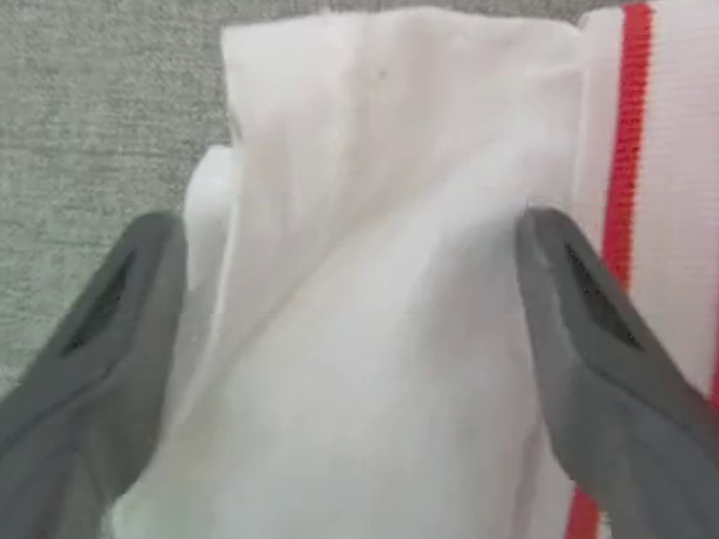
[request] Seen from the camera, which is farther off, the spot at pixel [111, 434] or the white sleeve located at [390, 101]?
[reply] It's the white sleeve located at [390, 101].
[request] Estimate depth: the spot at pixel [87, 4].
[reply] Around 12.4 cm.
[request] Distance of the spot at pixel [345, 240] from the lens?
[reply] Its depth is about 11.2 cm.
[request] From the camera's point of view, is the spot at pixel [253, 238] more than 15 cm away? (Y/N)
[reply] N
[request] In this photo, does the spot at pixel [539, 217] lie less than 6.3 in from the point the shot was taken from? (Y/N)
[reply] Y
